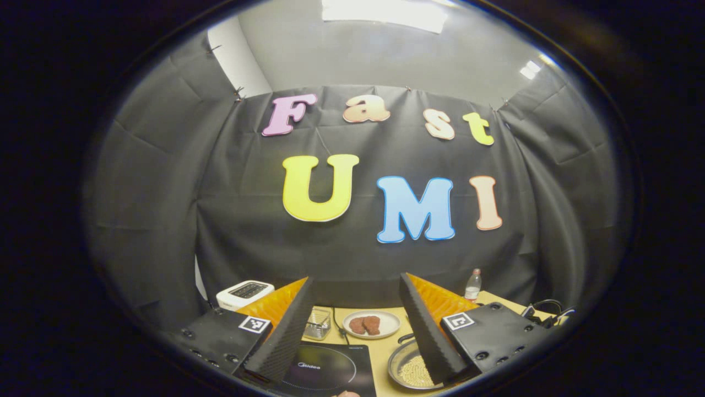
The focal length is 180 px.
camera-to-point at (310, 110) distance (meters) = 0.892
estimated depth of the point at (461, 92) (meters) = 1.707
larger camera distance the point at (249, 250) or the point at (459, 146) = point at (459, 146)
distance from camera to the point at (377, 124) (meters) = 0.859
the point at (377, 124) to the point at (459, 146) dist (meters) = 0.506
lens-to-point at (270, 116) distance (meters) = 0.876
